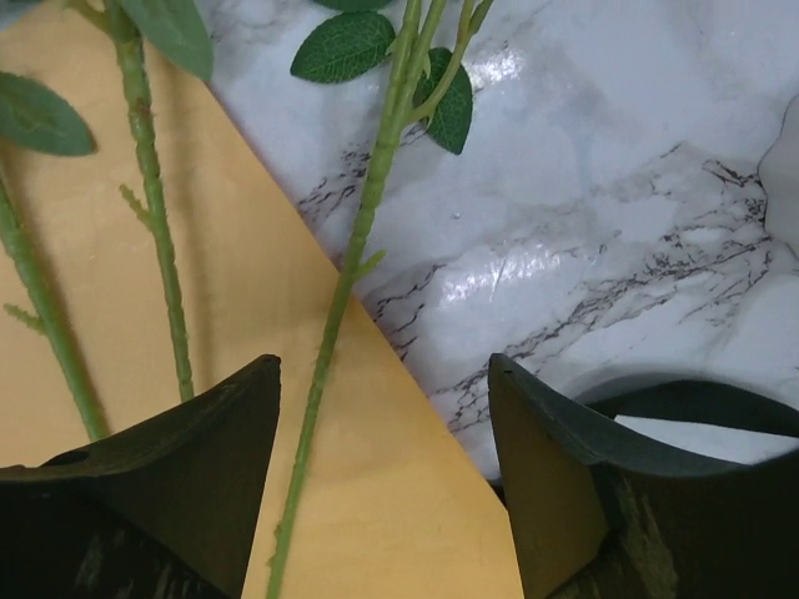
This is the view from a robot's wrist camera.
[request] Hey, is the stem @ (360, 237) within 2.8 inches of your fingertips right now? (yes/no)
[reply] Yes
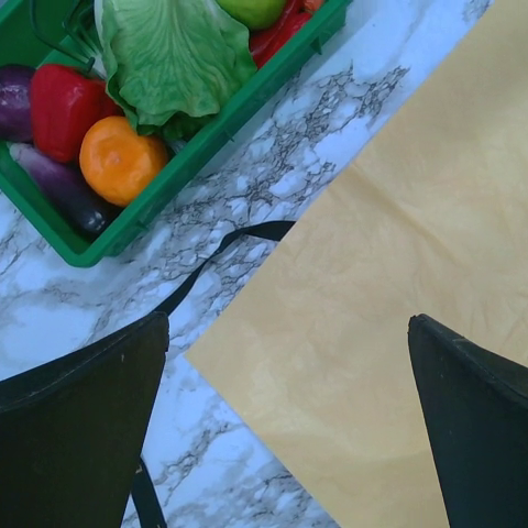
[request] Hey, is the black strap @ (268, 230) within 30 inches of your fingertips right now? (yes/no)
[reply] Yes
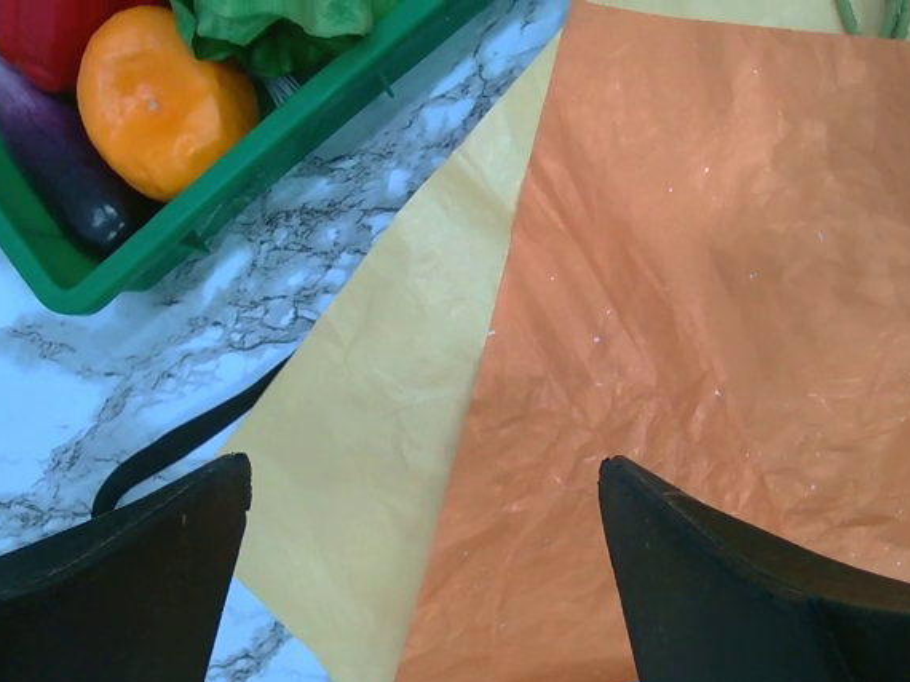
[request] Hey, is the orange fruit within 4.4 inches of your fingertips right now? (yes/no)
[reply] No
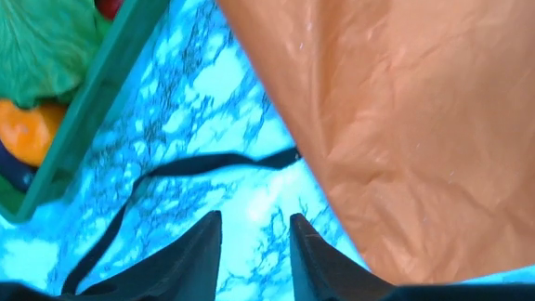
[request] Hey, is the orange paper @ (416, 113) within 3.6 inches of your fingertips right now? (yes/no)
[reply] No
